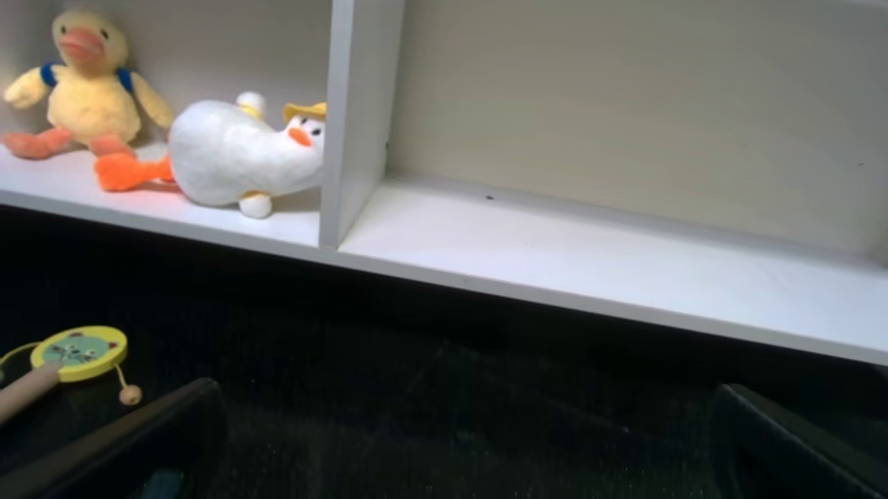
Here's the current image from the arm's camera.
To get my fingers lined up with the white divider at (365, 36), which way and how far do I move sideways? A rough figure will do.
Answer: About 2 inches left, I think.
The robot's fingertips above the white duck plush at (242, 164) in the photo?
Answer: No.
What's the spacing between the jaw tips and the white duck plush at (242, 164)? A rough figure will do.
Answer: My estimate: 11 inches.
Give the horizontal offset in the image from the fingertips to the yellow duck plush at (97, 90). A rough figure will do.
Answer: 12 inches left.
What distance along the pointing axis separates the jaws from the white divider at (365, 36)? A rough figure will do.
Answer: Looks like 10 inches.
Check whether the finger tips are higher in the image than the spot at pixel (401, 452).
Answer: Yes.
